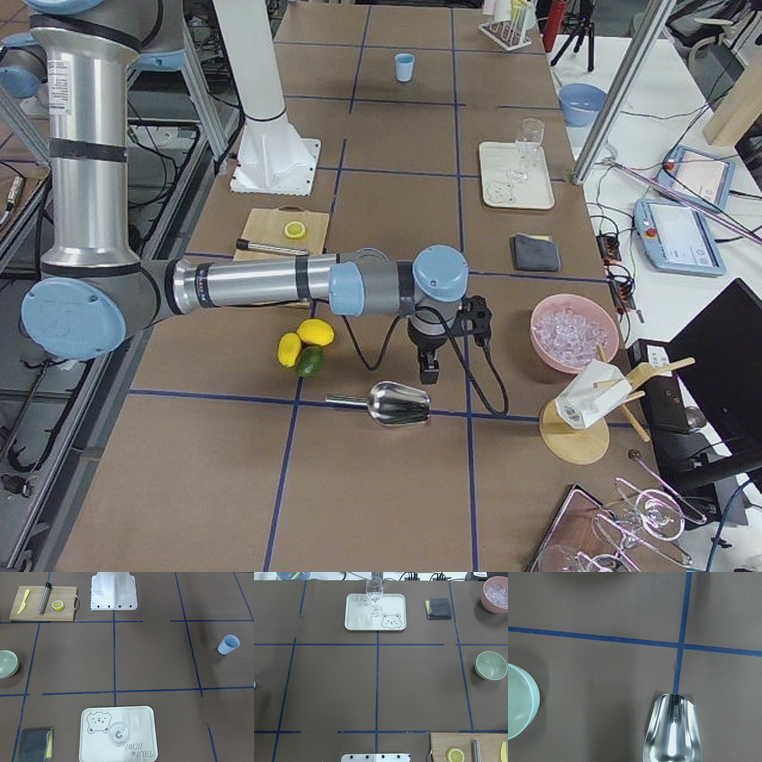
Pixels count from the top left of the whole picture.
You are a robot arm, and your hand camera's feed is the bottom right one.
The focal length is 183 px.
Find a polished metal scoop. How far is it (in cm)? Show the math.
Location: (672, 730)
Edges: (648, 727), (697, 727)
Apparent size = 697 - 648 = 49 px
Physical size ≈ 8.7 cm
Distance = focal length · physical size / apparent size = 183 · 8.7 / 49 = 32.5 cm
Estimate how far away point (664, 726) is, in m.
0.318
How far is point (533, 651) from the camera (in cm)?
35.6
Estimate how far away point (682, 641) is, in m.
0.337
